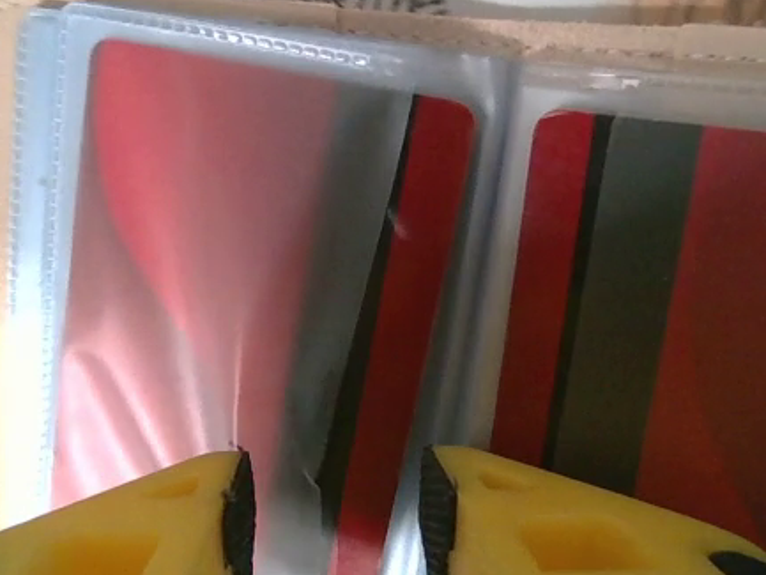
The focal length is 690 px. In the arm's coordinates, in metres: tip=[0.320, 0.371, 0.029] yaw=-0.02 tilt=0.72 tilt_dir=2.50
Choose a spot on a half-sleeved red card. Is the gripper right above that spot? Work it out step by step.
Half-sleeved red card: pixel (407, 253)
Going straight down, the gripper lands at: (349, 475)
Gap right in the image ~ 0.009 m
Gap up in the image ~ 0.031 m
Image right, in the arm's axes = (cos(yaw), sin(yaw)) = (cos(-0.02), sin(-0.02)) = (1.000, -0.020)
Image up, in the arm's axes = (-sin(yaw), cos(yaw)) = (0.020, 1.000)
Move = gap right * image right + gap up * image up = 0.009 * (1.000, -0.020) + 0.031 * (0.020, 1.000) = (0.010, 0.031) m
New position = tip + move = (0.320, 0.371) + (0.010, 0.031) = (0.330, 0.402) m
Distance to move = sqrt(0.010**2 + 0.031**2) = 0.033 m
Lined up (within 0.02 m)? 0.033 >= 0.02, so no
